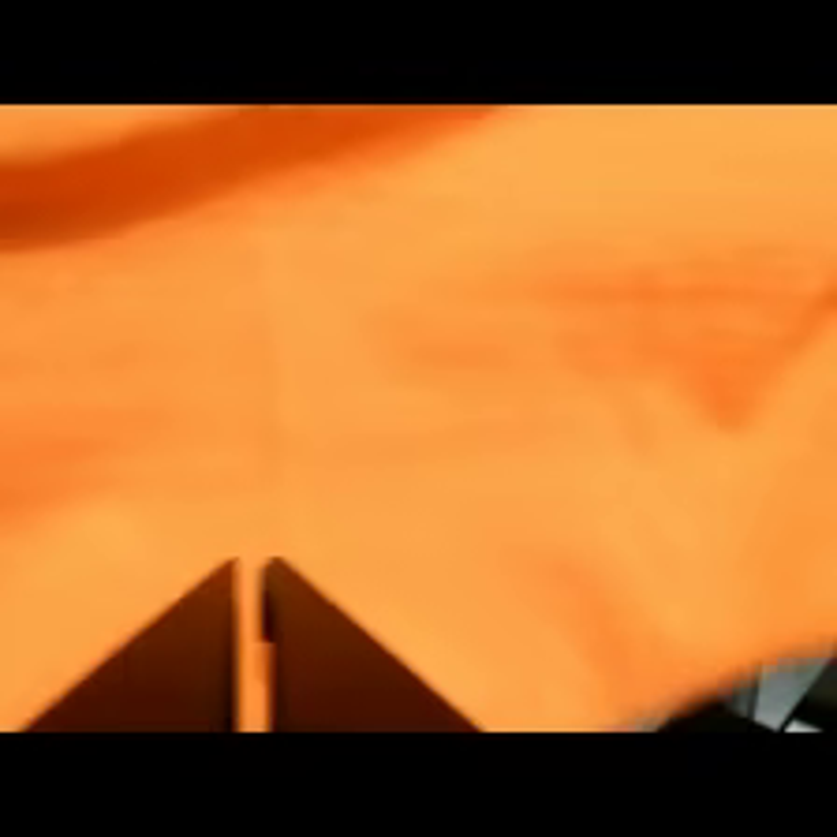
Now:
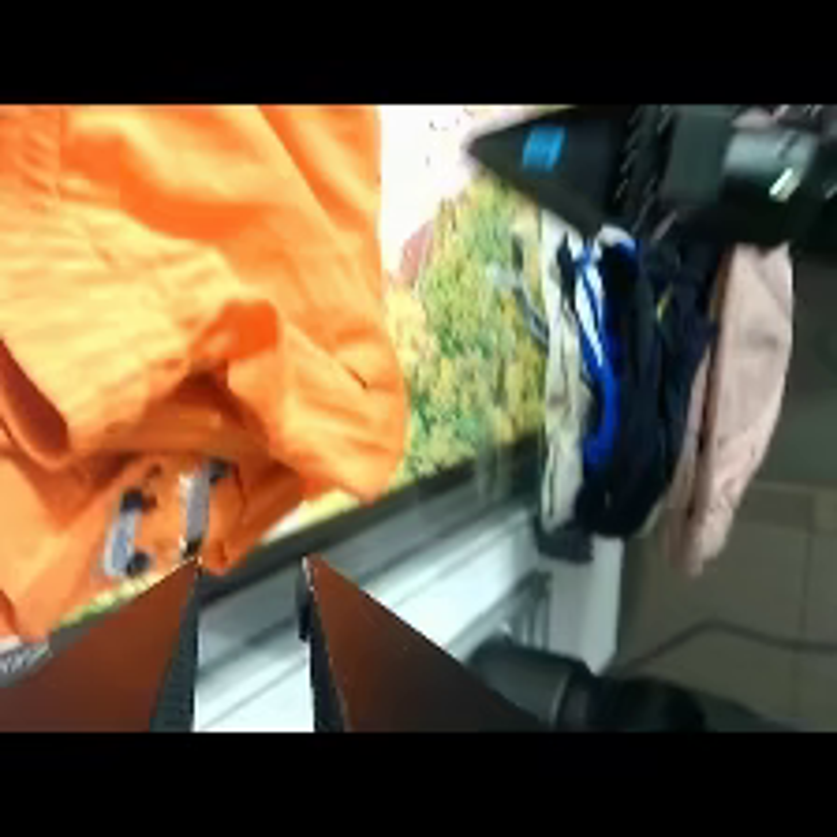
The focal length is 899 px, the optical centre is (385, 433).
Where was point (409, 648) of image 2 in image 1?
on the gripper
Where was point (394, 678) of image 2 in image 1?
on the gripper
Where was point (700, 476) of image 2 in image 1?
out of view
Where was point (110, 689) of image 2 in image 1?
on the gripper
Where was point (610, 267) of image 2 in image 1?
out of view
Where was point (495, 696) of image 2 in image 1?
on the gripper
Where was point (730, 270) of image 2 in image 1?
out of view
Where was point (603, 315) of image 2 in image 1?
out of view
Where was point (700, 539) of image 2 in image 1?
out of view
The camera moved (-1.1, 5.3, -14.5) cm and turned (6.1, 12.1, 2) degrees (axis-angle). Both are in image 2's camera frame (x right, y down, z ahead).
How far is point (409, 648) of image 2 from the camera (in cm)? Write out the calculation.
Match in image 1: it moves with the camera, so can't triangulate
Estimated depth ≈ 12.2 cm
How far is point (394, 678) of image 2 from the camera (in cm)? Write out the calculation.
Match in image 1: it moves with the camera, so can't triangulate
Estimated depth ≈ 11.3 cm
